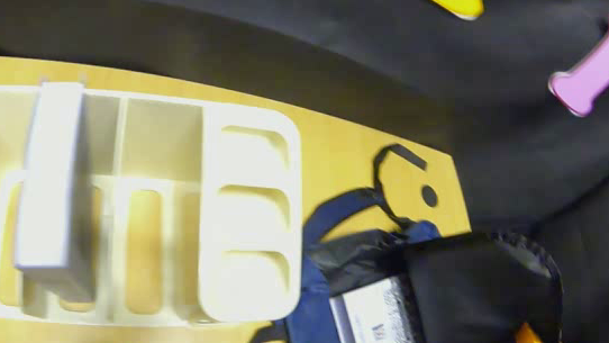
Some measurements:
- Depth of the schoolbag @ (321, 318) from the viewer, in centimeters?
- 43.7 centimeters
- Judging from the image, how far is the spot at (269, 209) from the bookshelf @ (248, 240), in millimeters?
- 41 millimeters
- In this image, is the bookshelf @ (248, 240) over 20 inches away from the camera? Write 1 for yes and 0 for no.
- 0
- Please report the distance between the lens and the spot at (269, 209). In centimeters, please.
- 33.5 centimeters
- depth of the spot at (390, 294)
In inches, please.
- 19.2 inches
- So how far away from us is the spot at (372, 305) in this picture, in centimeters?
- 46.2 centimeters
